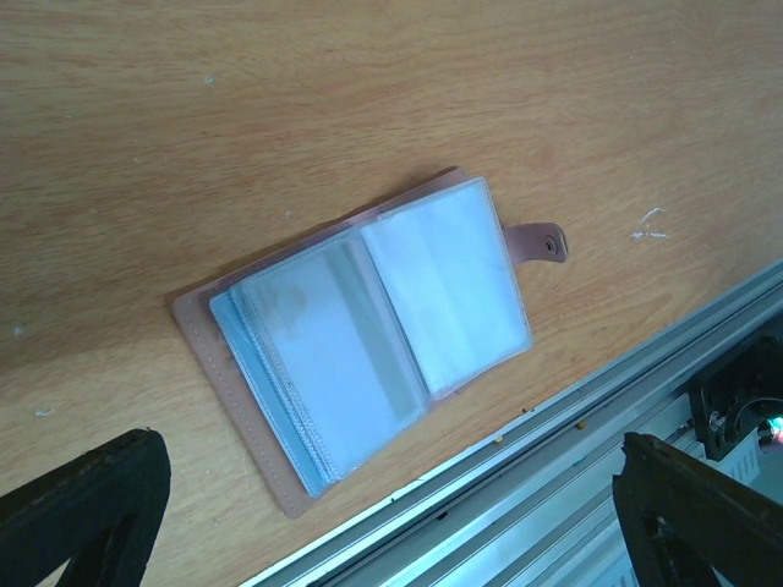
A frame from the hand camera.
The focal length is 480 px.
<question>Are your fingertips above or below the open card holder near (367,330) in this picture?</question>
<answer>In the picture, the fingertips are below the open card holder near (367,330).</answer>
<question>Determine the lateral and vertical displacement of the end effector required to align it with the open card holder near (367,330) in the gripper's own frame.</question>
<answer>Move the gripper 1 centimetre left and 4 centimetres down.</answer>
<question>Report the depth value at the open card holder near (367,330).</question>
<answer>Roughly 21 centimetres.</answer>
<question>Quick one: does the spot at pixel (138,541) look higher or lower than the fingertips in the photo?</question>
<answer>In the photo, the spot at pixel (138,541) appears lower than the fingertips.</answer>
